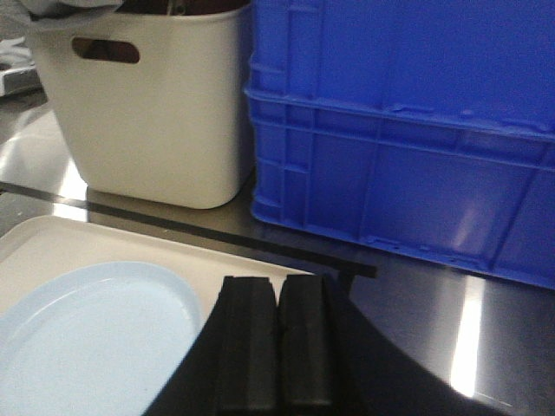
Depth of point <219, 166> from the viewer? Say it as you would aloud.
twenty inches

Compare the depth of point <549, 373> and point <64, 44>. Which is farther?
point <64, 44>

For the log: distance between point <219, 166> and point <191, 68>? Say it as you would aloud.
five inches

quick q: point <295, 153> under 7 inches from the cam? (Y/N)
N

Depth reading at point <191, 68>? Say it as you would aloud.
seventeen inches

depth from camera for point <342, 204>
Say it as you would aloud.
eighteen inches

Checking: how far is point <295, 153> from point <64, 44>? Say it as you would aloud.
ten inches

